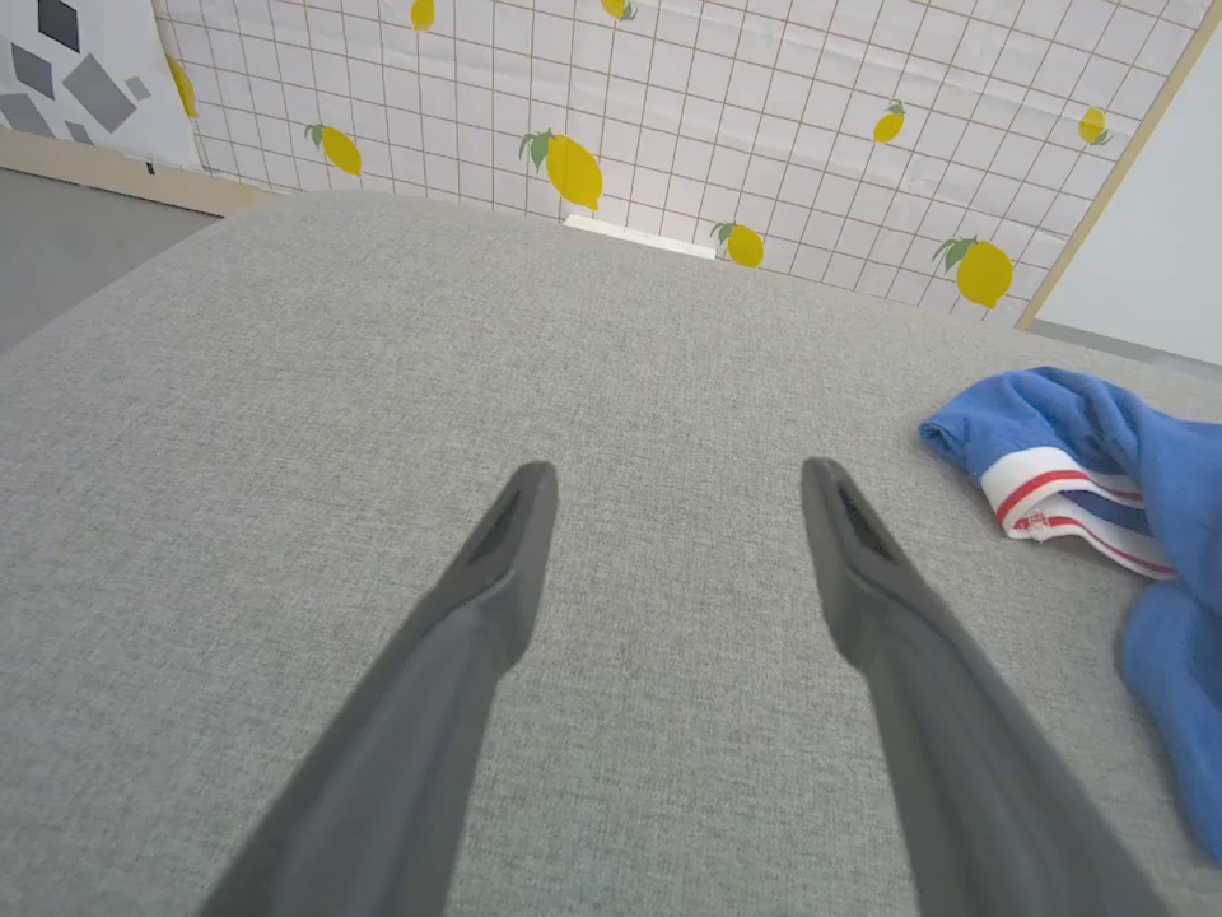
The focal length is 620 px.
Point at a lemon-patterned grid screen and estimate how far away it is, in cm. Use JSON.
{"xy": [657, 127], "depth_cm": 79.8}
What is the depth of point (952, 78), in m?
0.718
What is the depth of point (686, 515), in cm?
21.7
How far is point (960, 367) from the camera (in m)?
0.335
